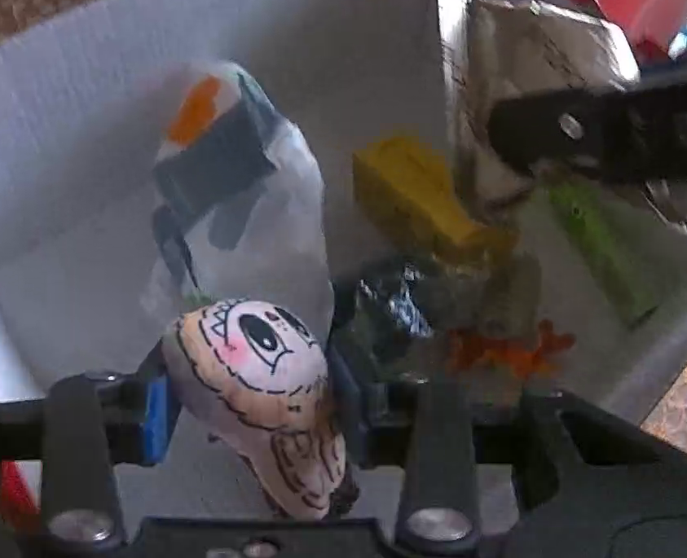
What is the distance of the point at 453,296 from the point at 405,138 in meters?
0.081

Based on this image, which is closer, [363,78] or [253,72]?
[253,72]

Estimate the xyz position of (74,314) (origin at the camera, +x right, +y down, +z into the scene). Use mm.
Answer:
(-115, 17, 245)

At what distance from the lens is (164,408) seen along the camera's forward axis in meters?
0.112

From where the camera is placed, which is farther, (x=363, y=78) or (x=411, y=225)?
(x=363, y=78)

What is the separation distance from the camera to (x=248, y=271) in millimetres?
183

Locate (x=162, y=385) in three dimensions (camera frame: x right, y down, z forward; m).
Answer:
(-0.034, 0.021, 0.112)

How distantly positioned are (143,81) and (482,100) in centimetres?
13.7

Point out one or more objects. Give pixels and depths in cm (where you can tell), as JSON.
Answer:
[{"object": "small plush face toy", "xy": [256, 408], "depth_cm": 11.5}, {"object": "foil packet", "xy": [513, 86]}, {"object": "white pouch", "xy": [235, 176], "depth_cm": 20.1}, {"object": "yellow block", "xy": [411, 192], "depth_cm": 24.8}]

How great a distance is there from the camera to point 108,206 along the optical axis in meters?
0.270

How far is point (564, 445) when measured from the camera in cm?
8.1

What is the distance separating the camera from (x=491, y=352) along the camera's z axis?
0.247 m

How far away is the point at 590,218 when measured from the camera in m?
0.286

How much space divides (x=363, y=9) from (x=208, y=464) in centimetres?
22.3

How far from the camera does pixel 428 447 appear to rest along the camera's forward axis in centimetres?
8.2

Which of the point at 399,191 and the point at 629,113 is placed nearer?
the point at 629,113

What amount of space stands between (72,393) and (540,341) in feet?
0.681

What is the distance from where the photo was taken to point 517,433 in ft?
0.314
